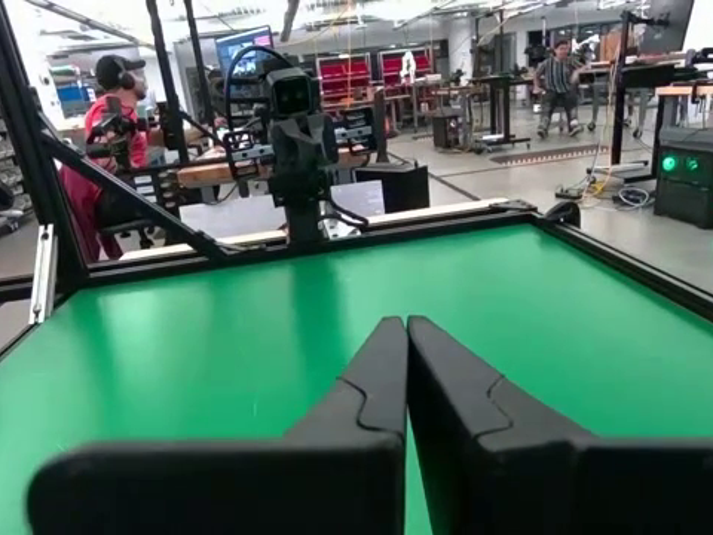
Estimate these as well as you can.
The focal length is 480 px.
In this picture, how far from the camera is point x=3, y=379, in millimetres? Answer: 485
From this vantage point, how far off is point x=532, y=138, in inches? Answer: 207
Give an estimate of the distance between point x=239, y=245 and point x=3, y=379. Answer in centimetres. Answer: 36
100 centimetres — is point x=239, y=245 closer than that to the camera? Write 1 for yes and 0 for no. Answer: 1
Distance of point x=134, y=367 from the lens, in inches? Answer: 19
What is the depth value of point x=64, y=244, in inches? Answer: 27
